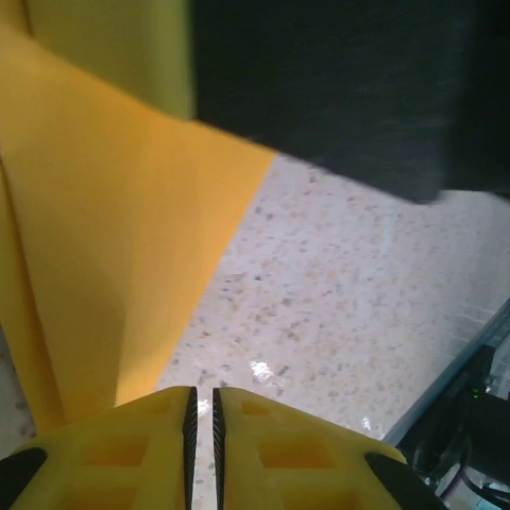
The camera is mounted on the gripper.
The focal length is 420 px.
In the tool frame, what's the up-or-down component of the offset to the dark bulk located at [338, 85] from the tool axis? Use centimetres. 7 up
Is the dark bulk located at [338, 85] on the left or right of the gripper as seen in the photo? right
